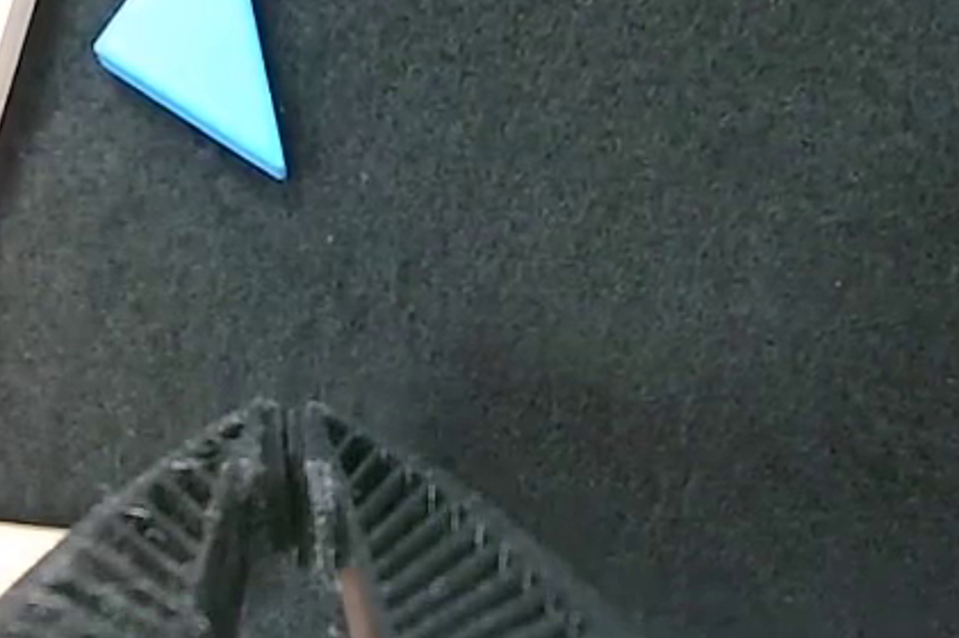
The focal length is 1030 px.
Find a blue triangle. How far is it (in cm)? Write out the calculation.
Position in the image: (181, 39)
Edges: (98, 58), (256, 26)
Size in the image = √((256 − 98)² + (58 − 26)²) = 161 px
Actual size ≈ 2.4 cm
Depth = focal length × actual size / size in the image = 1030 × 2.4 / 161 = 15.4 cm
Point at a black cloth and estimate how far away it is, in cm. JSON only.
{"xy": [691, 215], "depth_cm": 16.4}
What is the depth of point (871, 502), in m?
0.161
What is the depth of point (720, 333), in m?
0.162
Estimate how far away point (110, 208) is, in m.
0.159
